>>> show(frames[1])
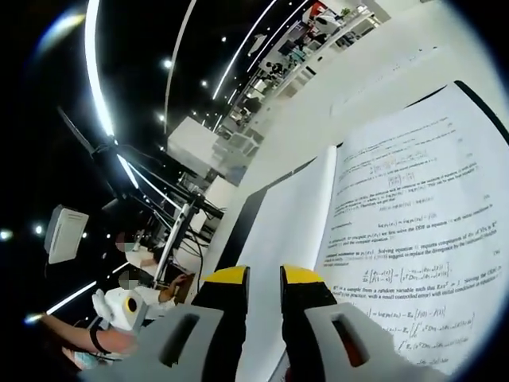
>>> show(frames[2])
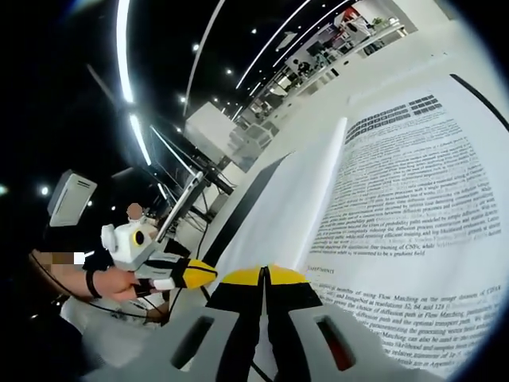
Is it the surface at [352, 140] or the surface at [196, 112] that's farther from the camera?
the surface at [196, 112]

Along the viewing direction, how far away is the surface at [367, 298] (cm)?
6 centimeters

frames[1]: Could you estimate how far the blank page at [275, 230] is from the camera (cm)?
25 centimeters

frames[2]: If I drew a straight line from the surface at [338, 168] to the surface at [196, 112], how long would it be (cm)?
505 centimeters

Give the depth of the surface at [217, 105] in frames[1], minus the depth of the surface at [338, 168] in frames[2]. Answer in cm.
437 centimeters

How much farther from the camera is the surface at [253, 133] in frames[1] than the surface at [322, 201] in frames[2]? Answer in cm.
288 centimeters

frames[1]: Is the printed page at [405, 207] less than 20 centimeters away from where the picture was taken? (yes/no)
yes

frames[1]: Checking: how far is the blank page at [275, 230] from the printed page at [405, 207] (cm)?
19 centimeters

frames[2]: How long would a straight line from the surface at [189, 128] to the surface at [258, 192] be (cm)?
469 centimeters

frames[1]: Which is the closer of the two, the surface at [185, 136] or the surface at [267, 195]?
the surface at [267, 195]

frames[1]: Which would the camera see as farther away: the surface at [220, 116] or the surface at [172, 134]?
the surface at [220, 116]

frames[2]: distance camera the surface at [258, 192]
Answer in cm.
36 centimeters

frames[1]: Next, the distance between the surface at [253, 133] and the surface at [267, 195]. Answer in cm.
292 centimeters

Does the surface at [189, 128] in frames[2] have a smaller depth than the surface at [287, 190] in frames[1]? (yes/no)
no

